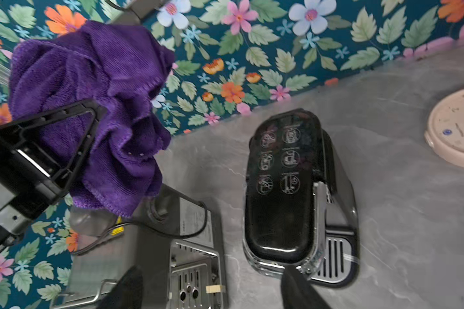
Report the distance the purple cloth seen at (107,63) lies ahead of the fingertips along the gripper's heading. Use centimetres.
12.2 centimetres along the approach axis.

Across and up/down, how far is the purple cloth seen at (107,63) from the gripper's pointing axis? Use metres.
It's 0.080 metres to the left and 0.069 metres up.

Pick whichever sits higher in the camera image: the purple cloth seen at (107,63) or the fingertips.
In the camera image, the purple cloth seen at (107,63) appears higher than the fingertips.

